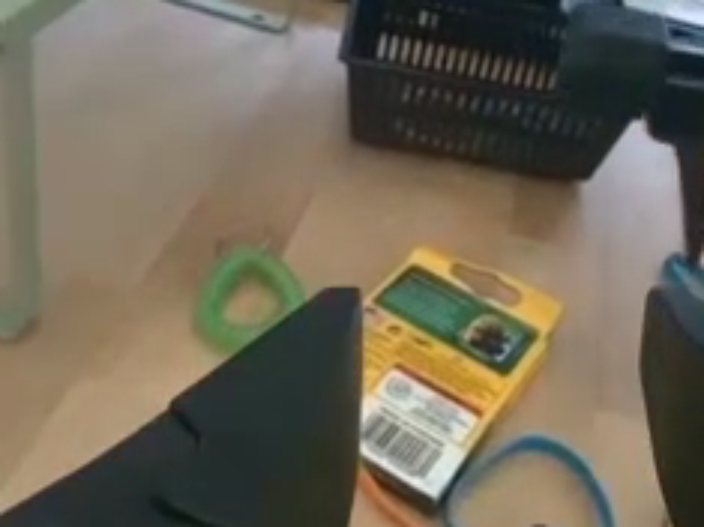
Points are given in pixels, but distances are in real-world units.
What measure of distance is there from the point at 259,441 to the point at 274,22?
547mm

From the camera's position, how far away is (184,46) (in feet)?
1.820

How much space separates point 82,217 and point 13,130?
123 mm

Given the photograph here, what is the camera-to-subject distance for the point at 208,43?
1.843 feet

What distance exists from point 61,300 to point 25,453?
2.91 inches

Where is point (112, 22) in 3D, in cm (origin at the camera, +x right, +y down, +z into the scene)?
(-13.9, -14.1, 56.3)

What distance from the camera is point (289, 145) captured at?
1.615ft

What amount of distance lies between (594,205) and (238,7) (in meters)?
0.257

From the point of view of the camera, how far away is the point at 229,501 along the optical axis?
64mm

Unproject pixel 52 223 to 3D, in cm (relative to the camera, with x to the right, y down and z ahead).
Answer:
(-12.6, -1.8, 41.9)

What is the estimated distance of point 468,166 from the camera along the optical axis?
50.3cm

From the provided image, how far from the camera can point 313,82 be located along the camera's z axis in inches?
21.45

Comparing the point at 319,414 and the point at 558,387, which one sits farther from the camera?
the point at 558,387

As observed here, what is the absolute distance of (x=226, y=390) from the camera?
0.263ft

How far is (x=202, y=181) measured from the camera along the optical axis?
1.504 ft

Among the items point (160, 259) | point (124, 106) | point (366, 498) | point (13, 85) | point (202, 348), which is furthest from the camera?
point (124, 106)

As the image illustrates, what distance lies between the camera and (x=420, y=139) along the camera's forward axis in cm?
49.3

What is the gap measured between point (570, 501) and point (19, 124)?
22.5 cm

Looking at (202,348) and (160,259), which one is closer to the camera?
(202,348)

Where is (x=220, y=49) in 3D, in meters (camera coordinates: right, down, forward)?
(-0.076, -0.125, 0.558)

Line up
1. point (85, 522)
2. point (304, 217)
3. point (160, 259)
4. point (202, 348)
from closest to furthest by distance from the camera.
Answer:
point (85, 522), point (202, 348), point (160, 259), point (304, 217)

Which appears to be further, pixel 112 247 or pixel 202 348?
pixel 112 247

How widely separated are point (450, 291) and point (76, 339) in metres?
0.148
